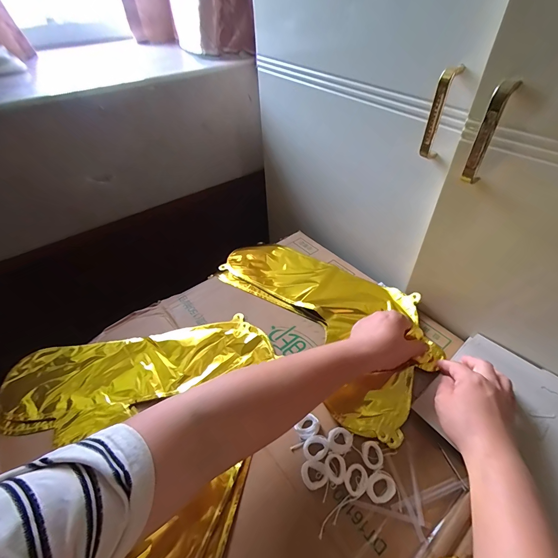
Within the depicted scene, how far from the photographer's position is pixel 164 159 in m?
0.876

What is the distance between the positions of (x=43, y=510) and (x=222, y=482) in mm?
198

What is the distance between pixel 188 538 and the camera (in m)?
0.312

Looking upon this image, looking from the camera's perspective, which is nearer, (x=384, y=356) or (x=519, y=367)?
(x=384, y=356)

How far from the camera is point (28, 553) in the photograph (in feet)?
0.553

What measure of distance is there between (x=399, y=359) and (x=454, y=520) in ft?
0.546

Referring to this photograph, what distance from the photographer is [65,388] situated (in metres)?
0.437

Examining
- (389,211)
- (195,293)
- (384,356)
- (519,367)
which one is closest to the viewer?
(384,356)

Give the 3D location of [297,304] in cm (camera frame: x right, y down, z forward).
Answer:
(3.0, 4.3, 52.3)

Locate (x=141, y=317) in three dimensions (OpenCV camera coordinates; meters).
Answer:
(-0.228, 0.063, 0.523)

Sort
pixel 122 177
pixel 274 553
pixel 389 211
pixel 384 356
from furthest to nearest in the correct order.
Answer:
pixel 389 211 → pixel 122 177 → pixel 384 356 → pixel 274 553

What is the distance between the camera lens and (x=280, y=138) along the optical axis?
2.574ft

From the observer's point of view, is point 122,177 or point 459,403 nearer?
point 459,403

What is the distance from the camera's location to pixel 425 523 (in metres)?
0.316

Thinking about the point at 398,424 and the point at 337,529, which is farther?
the point at 398,424

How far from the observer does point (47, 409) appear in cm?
41.7

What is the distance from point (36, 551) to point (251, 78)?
90.4 cm

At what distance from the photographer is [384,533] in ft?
1.031

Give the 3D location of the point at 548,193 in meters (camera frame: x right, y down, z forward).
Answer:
(0.383, -0.121, 0.447)

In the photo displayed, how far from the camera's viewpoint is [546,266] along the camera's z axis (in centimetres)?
47.5

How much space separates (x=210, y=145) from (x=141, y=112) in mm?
201

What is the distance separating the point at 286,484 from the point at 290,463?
21 mm

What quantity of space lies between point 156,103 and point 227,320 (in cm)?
54.6
